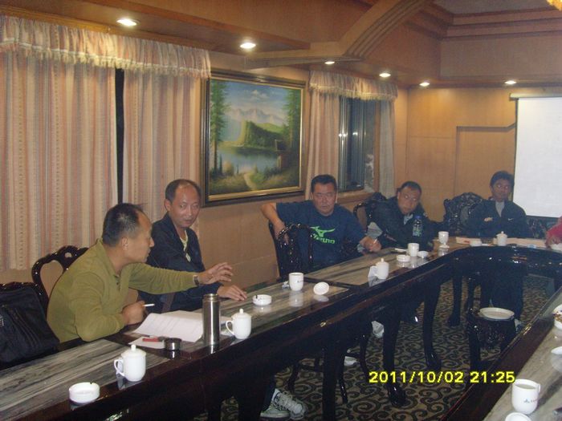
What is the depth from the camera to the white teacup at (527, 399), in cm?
179.9
